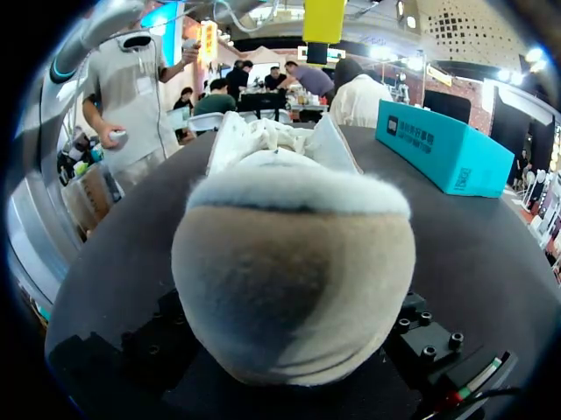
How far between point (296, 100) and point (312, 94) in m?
0.239

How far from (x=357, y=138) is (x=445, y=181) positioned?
1.087 feet

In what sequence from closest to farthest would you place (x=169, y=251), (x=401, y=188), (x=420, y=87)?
(x=169, y=251)
(x=401, y=188)
(x=420, y=87)

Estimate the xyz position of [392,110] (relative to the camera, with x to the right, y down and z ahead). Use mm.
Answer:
(279, -294, 403)

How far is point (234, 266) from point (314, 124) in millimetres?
763

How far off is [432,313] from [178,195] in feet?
1.172

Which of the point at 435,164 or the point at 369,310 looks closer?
the point at 369,310

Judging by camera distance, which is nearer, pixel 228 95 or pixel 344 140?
pixel 344 140

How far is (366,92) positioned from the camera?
83.0 centimetres

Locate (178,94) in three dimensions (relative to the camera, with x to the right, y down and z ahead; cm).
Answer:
(-230.5, -244.4, 258.4)

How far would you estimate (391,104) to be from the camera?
1.307ft

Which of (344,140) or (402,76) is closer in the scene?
(344,140)

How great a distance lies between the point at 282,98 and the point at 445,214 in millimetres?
1221

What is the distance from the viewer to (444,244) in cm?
16.5

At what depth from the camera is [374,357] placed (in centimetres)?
8.6

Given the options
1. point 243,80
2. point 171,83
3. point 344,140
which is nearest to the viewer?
point 344,140

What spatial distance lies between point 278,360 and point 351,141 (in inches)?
21.44

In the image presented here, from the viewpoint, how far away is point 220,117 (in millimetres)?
1319

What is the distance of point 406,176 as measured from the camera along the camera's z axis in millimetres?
309

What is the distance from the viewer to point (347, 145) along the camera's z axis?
17.66 inches

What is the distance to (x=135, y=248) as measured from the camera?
0.535 feet

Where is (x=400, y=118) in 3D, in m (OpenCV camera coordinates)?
(0.280, -0.253, 0.375)

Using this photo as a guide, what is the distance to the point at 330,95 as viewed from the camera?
2.122 metres
